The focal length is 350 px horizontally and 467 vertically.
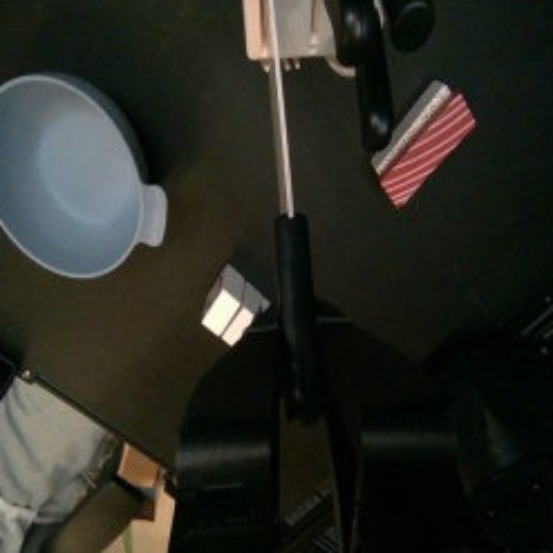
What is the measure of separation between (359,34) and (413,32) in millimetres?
19

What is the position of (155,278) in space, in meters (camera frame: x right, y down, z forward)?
(-0.123, 0.002, 0.358)

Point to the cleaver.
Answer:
[278, 155]

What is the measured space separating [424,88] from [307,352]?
0.251 metres

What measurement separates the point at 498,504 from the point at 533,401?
8.7 centimetres

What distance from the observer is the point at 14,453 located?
0.590 meters

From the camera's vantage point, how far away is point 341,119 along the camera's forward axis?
300 millimetres

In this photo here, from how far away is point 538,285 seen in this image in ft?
1.192

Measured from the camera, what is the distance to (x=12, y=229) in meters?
0.281

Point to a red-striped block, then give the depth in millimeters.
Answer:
[424,146], 279 millimeters

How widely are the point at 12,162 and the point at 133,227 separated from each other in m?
0.098

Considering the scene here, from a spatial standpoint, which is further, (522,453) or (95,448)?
(95,448)

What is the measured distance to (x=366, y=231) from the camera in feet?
1.113

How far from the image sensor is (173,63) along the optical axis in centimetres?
28.1

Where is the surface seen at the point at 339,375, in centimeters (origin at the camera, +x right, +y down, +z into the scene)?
(1.6, 1.9, 8.9)

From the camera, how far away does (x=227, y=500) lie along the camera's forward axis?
0.071 m

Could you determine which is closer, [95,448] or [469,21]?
[469,21]

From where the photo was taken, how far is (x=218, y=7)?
0.875 ft

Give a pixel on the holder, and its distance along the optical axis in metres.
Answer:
(296, 21), 0.173 metres

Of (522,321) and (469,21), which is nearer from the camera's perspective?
(469,21)
